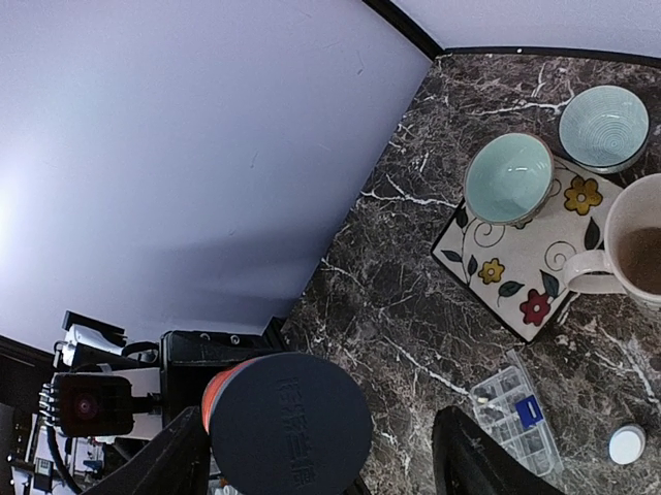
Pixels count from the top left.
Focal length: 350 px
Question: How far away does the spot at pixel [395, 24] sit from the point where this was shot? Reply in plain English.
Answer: Relative to the camera, the spot at pixel [395, 24] sits at a depth of 63.3 centimeters.

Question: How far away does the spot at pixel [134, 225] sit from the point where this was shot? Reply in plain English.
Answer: Relative to the camera, the spot at pixel [134, 225] sits at a depth of 61.5 centimeters.

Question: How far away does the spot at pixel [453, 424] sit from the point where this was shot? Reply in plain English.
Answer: Relative to the camera, the spot at pixel [453, 424] sits at a depth of 8.3 centimeters.

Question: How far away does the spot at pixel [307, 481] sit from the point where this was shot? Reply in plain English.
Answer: Relative to the camera, the spot at pixel [307, 481] sits at a depth of 9.0 centimeters.

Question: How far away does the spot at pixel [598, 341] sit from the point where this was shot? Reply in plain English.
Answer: Relative to the camera, the spot at pixel [598, 341] sits at a depth of 27.5 centimeters.

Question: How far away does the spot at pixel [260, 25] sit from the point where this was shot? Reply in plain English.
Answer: Relative to the camera, the spot at pixel [260, 25] sits at a depth of 56.0 centimeters.

